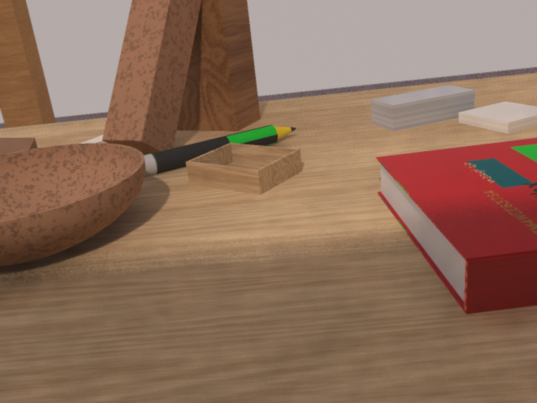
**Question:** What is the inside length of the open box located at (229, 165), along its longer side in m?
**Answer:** 0.060 meters.

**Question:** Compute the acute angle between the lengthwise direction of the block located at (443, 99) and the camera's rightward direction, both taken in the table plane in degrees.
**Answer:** 20 deg.

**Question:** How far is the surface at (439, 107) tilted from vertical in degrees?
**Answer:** 0 deg.

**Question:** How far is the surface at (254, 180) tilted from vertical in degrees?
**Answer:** 1 deg.

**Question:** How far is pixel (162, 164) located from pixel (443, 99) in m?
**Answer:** 0.246 meters.

